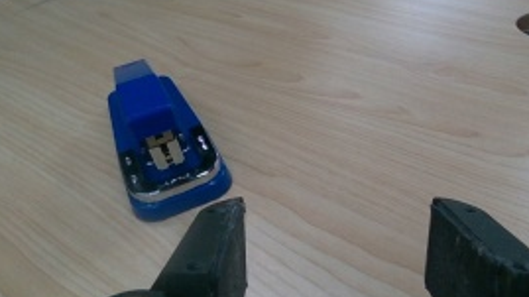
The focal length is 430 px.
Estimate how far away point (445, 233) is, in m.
0.096
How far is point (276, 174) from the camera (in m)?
0.252
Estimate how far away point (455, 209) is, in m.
0.097
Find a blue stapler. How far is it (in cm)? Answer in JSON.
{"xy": [176, 176], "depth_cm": 23.5}
